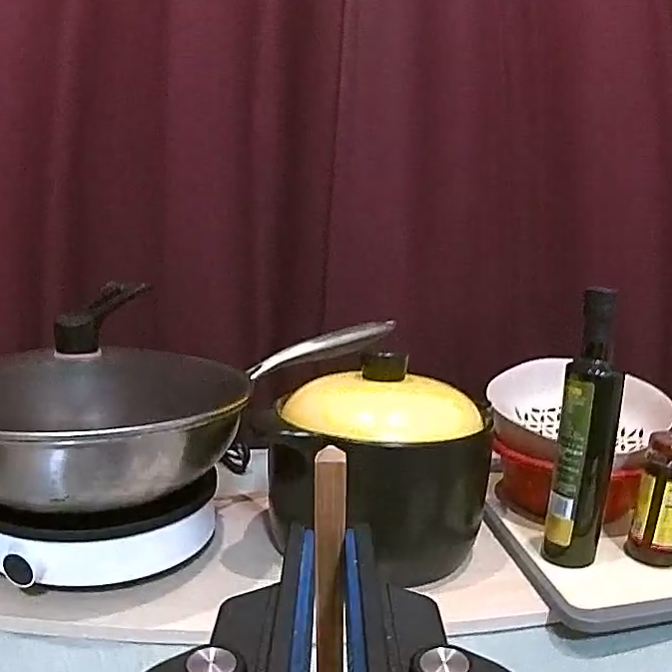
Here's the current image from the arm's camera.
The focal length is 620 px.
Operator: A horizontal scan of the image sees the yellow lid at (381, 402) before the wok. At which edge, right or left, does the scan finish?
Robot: left
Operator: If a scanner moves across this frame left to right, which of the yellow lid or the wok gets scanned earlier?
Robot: the wok
